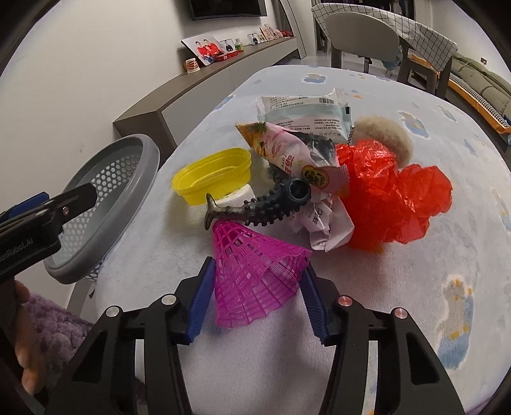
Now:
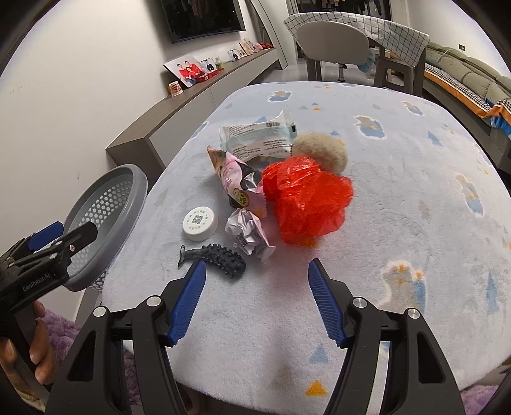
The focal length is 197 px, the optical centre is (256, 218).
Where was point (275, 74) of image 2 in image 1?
[293, 62]
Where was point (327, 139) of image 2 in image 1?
[398, 126]
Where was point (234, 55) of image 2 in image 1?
[254, 39]
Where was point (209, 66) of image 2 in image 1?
[228, 47]
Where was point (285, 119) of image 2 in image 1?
[338, 98]
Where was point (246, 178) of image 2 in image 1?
[315, 154]
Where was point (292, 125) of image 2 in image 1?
[346, 106]
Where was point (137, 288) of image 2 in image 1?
[145, 293]
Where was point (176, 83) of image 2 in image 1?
[193, 60]
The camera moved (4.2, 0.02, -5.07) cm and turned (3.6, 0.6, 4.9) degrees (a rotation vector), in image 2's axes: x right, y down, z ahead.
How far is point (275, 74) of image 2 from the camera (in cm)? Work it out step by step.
Match in image 1: (293, 62)
Lens distortion: too large to triangulate
Depth by eye ≈ 219.6 cm
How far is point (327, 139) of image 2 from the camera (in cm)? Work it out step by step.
Match in image 1: (398, 126)
Lens distortion: too large to triangulate
Depth by eye ≈ 18.1 cm
